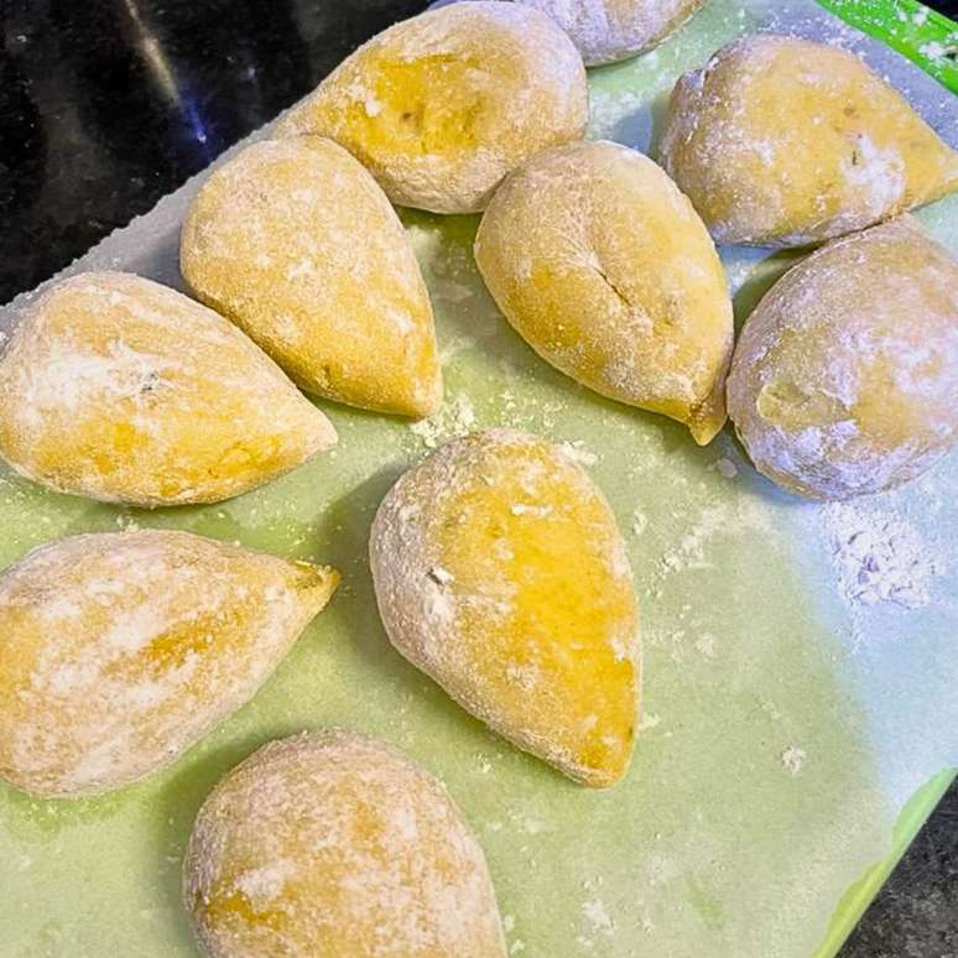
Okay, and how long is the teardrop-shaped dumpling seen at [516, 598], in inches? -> 3.5 inches
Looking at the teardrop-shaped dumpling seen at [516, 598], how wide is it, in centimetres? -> 5.8 centimetres
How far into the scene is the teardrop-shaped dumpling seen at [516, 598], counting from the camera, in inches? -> 15.8 inches
